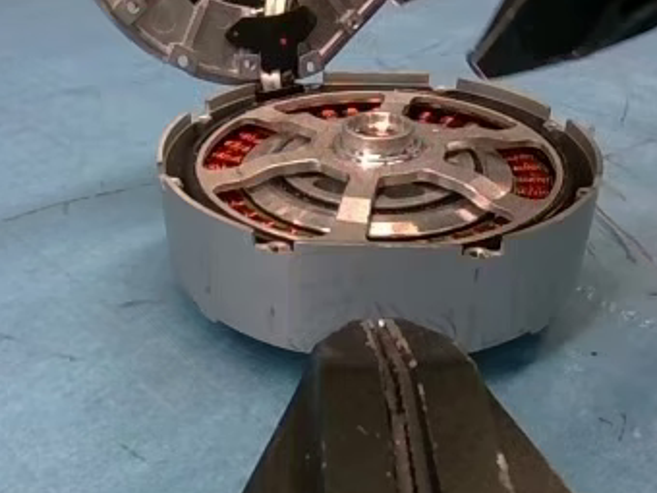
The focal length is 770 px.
> depth from camera for the spot at (238, 246)
Report lengths in meters. Return JSON.
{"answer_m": 0.139}
> From the camera, how far is the spot at (451, 300) in meters? Return JSON.
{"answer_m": 0.138}
> Can you see whether the spot at (441, 140) or the spot at (536, 269) is farther from the camera? Return JSON.
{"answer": "spot at (441, 140)"}
> Check: the spot at (225, 178) nearer than 0.2 m to camera? Return JSON.
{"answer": true}
> Camera-to-spot at (536, 232) range in meters? Return JSON.
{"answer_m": 0.139}
> What is the depth value of the spot at (192, 234) in meters? Return JSON.
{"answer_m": 0.147}
